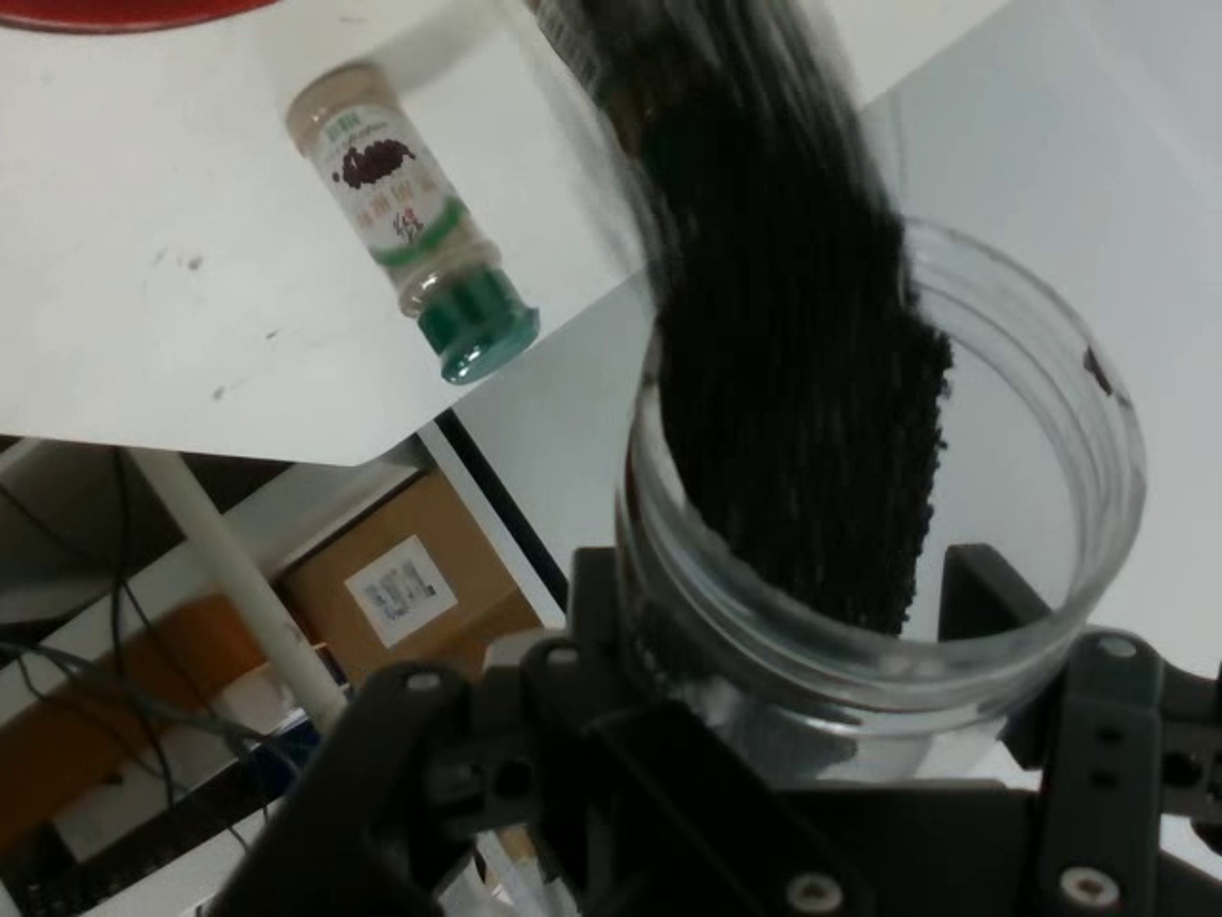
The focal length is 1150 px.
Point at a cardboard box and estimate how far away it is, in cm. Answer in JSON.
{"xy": [411, 585], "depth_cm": 134.2}
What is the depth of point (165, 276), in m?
0.421
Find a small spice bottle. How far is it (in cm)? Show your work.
Location: (407, 214)
Endpoints: (320, 76), (501, 364)
Size in the image = √((501 − 320)² + (364 − 76)²) = 340 px
Actual size ≈ 10.7 cm
Distance = focal length × actual size ÷ size in the image = 1150 × 10.7 ÷ 340 = 36.2 cm
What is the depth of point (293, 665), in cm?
115.0
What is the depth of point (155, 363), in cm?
47.9
